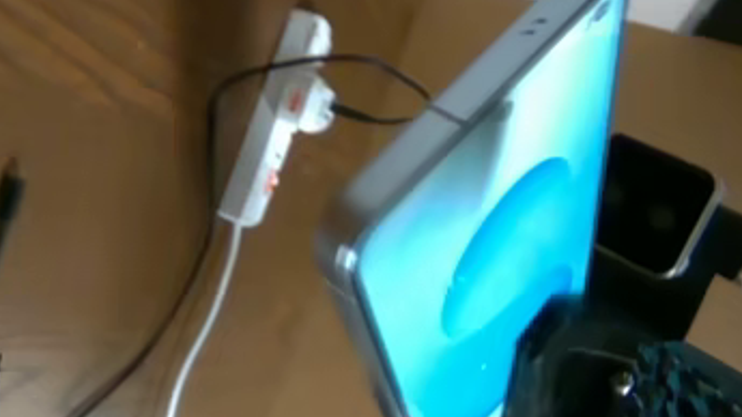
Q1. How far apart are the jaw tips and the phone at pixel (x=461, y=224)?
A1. 0.036m

